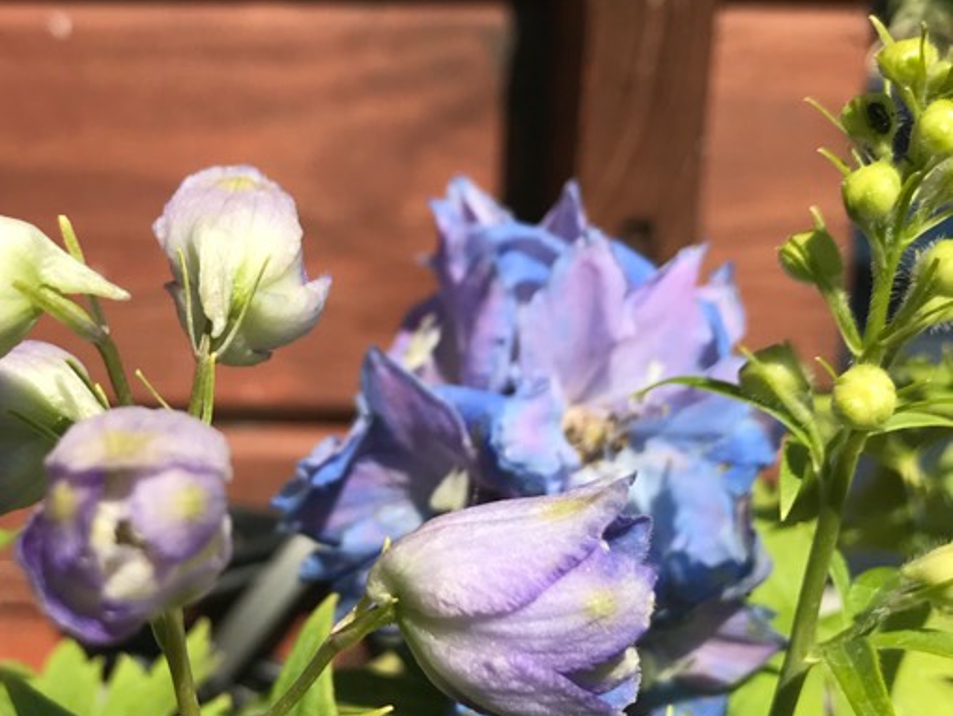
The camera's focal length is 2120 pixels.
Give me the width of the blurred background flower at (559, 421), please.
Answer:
77 mm
